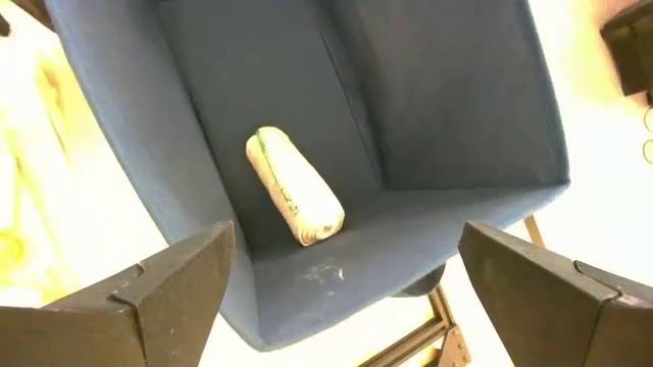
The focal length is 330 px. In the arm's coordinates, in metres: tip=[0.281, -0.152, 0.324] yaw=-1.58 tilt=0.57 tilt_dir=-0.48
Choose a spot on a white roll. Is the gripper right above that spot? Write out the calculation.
White roll: at (294, 189)
Where the gripper would land: (260, 234)
Error right in the picture ≈ 0.021 m
Error up in the picture ≈ 0.044 m
Picture right, in the arm's axes = (cos(yaw), sin(yaw)) = (cos(-1.58), sin(-1.58)) = (-0.009, -1.000)
Picture up, in the arm's axes = (-sin(yaw), cos(yaw)) = (1.000, -0.009)
Move = error right × picture right + error up × picture up = 0.021 × (-0.009, -1.000) + 0.044 × (1.000, -0.009) = (0.044, -0.021) m
Goal = tip + move = (0.281, -0.152) + (0.044, -0.021) = (0.325, -0.173) m
Length of the move = √(0.044² + (-0.021)²) = 0.049 m
Lined up (within 0.02 m)? 0.049 ≥ 0.02, so no
